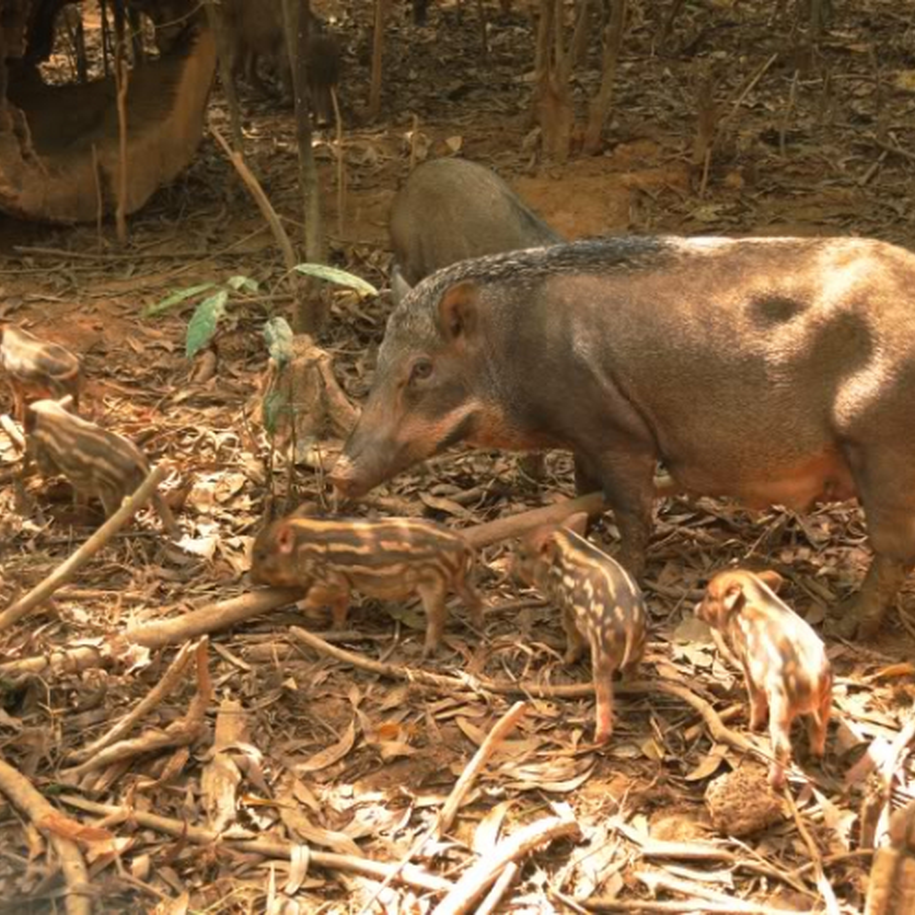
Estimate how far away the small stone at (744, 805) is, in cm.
432.8
